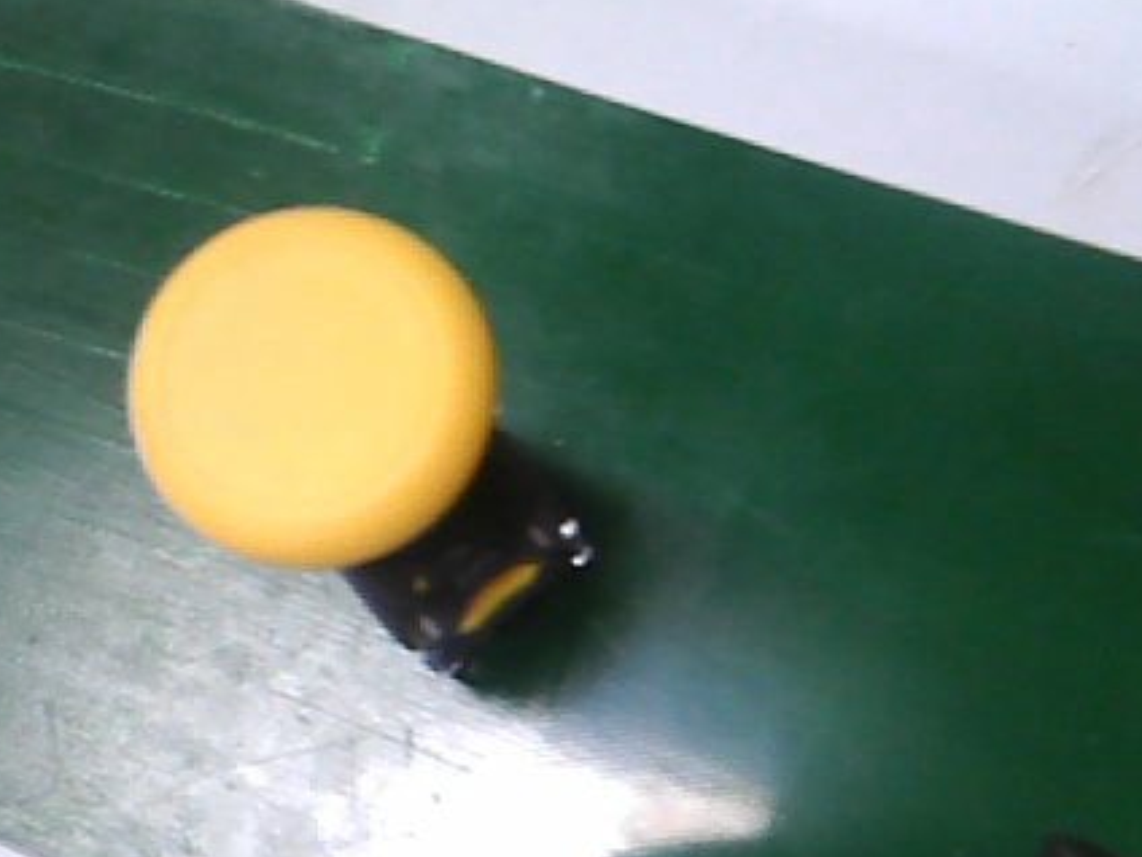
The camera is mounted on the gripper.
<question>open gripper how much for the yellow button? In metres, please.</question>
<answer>0.035</answer>
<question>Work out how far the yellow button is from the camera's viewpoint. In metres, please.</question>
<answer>0.126</answer>
